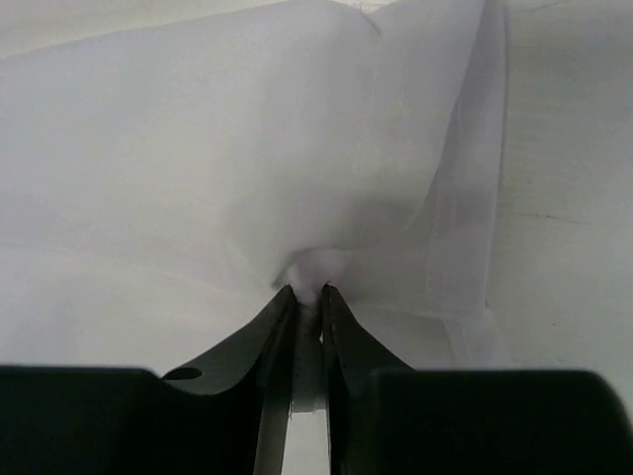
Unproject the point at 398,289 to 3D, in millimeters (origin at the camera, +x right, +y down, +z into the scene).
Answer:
(30, 19, 155)

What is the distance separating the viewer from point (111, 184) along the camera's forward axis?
17.2cm

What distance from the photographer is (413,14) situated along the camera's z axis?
11.6 centimetres

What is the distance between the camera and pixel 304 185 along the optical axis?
0.148 m

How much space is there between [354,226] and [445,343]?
0.059 meters

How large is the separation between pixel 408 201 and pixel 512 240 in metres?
0.037

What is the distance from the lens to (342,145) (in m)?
0.138

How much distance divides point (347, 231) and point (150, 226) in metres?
0.083

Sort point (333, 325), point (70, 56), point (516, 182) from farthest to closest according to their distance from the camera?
point (70, 56)
point (516, 182)
point (333, 325)

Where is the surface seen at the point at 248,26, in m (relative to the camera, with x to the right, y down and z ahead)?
(-0.020, -0.063, 0.130)

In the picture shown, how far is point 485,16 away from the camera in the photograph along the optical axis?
11.2 centimetres

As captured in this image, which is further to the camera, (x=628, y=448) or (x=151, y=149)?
(x=151, y=149)

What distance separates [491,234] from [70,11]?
0.157 m

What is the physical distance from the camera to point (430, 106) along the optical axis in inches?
4.95

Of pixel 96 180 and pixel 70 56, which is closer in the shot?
pixel 70 56

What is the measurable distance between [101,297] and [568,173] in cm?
20.1

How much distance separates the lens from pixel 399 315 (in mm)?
160

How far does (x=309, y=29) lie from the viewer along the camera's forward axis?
12.5 cm

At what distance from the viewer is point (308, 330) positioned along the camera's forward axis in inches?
5.59

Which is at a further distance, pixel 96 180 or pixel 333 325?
pixel 96 180

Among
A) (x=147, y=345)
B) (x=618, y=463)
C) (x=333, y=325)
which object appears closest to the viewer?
(x=618, y=463)

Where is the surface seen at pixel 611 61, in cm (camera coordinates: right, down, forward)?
(7.7, -4.6, 10.8)

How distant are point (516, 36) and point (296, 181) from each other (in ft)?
0.255
